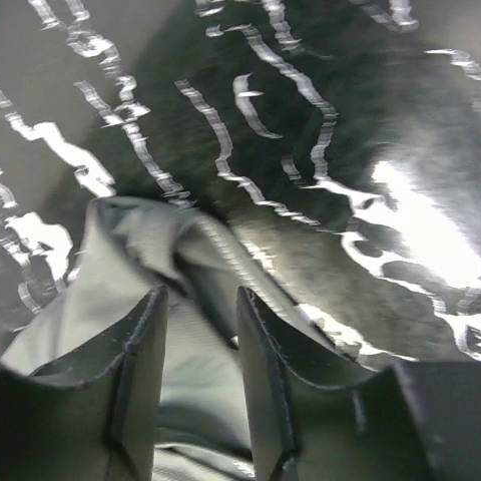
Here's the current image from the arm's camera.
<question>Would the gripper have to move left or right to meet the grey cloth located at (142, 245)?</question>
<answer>left</answer>
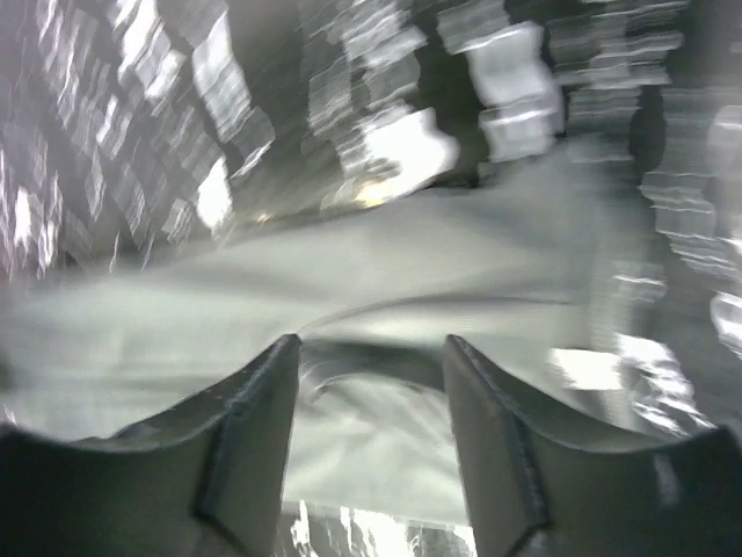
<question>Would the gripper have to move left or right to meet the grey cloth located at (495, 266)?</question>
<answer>right</answer>
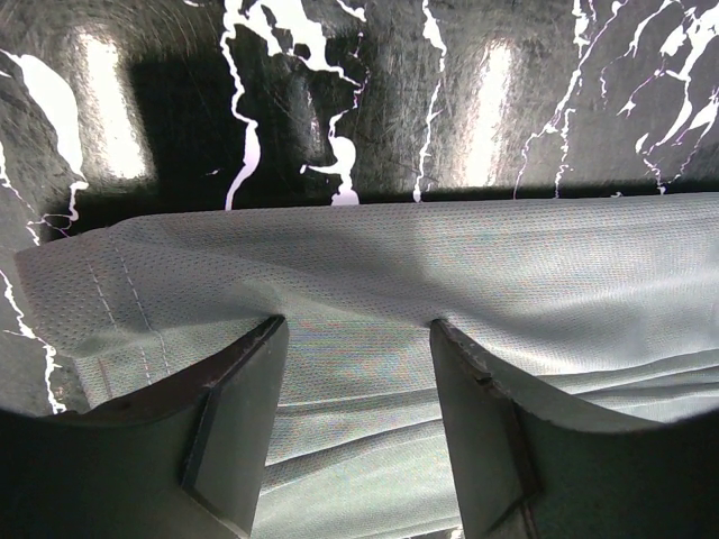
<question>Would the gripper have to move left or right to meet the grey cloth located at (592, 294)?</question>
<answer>right</answer>
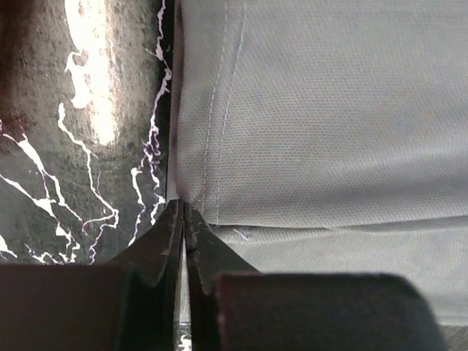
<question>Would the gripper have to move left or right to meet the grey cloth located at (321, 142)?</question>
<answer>right</answer>
